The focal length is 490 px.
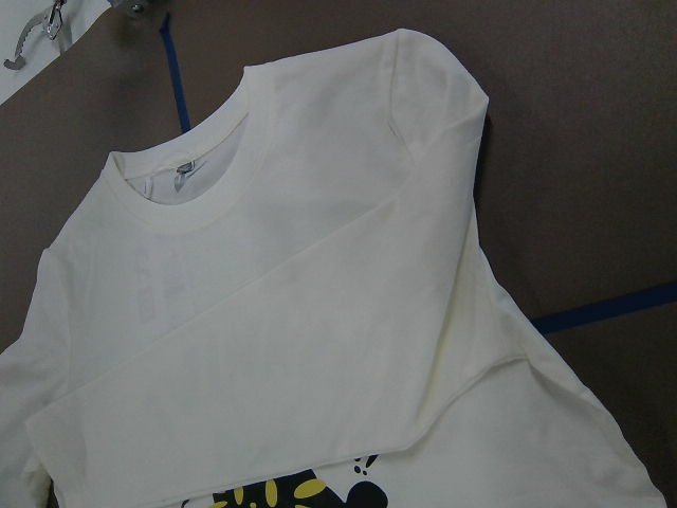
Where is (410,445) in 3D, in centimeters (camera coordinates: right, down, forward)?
(4.4, 11.9, 30.2)

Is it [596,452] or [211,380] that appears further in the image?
[211,380]

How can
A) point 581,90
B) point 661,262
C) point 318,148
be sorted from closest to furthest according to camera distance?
point 661,262, point 581,90, point 318,148

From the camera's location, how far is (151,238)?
17.16 inches

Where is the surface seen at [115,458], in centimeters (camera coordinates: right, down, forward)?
(-19.7, 18.2, 43.0)

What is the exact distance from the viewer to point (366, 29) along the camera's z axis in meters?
0.35

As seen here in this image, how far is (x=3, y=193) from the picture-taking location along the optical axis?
0.56 m

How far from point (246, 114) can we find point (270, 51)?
0.176ft

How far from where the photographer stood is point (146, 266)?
0.44m

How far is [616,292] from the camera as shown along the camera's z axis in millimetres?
266

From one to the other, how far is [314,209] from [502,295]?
0.487 ft

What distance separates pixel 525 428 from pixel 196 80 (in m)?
0.37

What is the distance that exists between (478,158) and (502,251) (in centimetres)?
6.1

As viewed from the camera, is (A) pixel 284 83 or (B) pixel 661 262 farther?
(A) pixel 284 83

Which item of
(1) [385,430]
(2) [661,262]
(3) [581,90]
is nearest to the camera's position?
(2) [661,262]

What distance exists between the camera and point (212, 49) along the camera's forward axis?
1.388 feet

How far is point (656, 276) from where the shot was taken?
25.8 centimetres

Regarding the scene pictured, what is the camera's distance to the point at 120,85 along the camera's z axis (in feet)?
1.56

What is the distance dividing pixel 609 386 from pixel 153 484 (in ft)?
1.16

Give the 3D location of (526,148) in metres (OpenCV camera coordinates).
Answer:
(0.112, -0.062, 0.294)

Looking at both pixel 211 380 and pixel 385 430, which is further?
pixel 211 380

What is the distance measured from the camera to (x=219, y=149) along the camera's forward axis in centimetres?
40.9

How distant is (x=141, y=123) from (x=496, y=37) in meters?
0.32
